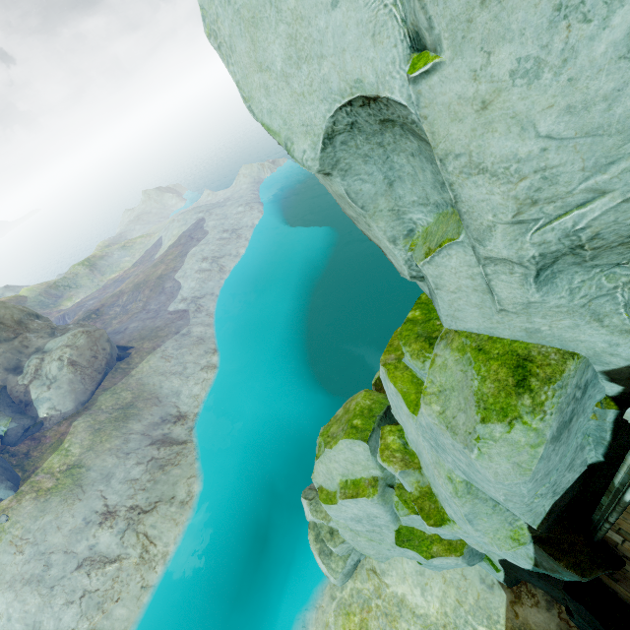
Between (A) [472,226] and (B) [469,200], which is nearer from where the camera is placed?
(B) [469,200]

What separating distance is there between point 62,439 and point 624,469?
30.8 meters

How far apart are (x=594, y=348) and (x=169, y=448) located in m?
27.7

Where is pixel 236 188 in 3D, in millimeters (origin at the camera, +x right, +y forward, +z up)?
(-16024, 64500, 25901)

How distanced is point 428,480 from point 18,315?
37357 millimetres

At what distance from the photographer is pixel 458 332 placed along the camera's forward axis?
4340 mm

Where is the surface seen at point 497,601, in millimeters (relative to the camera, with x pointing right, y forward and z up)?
(6349, 10953, -9978)

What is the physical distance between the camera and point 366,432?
9914 mm

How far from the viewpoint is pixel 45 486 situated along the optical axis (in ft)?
69.7

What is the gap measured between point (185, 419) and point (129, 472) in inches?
215

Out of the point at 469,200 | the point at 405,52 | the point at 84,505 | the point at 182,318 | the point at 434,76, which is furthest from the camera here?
the point at 182,318

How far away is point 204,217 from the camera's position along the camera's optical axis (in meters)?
54.9

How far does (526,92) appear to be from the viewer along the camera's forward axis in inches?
63.4

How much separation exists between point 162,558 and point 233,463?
6702 mm

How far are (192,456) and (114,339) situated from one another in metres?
17.7

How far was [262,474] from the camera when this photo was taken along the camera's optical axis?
23.9 metres

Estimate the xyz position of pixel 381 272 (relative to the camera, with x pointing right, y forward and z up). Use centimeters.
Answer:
(951, 4509, 613)

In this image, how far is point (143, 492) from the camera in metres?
21.9

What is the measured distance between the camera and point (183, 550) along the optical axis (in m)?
20.4

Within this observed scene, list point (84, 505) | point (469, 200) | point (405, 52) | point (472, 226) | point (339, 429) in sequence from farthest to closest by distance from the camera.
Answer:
point (84, 505) > point (339, 429) > point (472, 226) > point (469, 200) > point (405, 52)

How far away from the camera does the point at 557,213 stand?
2082mm

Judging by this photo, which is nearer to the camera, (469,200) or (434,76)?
(434,76)

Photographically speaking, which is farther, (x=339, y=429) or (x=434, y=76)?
(x=339, y=429)
